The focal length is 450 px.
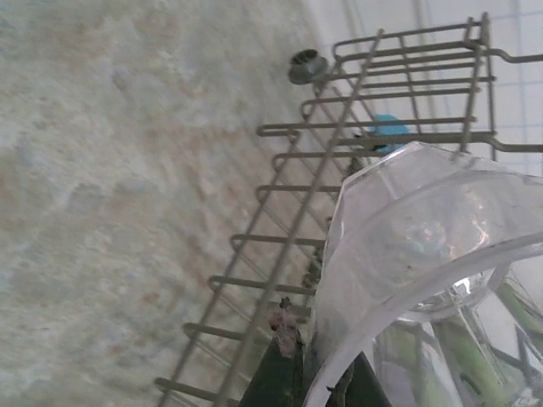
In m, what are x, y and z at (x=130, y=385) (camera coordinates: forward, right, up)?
(0.255, -0.077, -0.100)

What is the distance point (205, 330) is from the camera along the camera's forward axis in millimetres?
304

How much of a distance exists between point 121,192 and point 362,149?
0.859 ft

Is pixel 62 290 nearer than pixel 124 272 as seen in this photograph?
Yes

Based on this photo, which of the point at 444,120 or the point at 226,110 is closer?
the point at 226,110

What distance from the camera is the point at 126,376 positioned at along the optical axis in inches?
9.94

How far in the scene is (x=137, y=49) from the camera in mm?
253

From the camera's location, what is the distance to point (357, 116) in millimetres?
570

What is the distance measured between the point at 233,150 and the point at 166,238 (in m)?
0.090

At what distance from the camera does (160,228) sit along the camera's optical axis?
0.272 m

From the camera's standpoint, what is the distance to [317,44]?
451mm

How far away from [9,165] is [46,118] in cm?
2.7

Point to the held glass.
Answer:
[479,292]

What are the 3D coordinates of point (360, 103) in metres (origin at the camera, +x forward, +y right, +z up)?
(0.552, 0.112, 0.125)

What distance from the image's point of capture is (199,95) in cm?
29.8

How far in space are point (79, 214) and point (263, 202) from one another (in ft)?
0.545

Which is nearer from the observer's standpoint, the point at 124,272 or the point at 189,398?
the point at 124,272

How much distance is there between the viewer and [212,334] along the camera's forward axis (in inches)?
12.31
